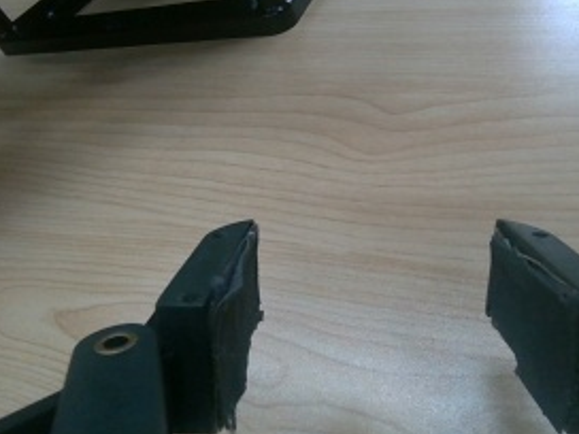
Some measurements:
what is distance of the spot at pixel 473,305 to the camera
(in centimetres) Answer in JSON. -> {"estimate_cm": 13.3}
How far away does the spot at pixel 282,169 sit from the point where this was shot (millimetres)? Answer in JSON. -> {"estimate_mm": 200}
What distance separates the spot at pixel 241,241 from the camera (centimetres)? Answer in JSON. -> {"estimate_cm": 9.2}
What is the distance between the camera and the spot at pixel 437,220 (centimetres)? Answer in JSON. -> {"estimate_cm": 15.7}
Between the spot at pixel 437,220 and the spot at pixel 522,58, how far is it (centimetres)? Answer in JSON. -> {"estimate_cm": 9.6}
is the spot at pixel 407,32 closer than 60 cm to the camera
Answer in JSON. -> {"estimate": true}
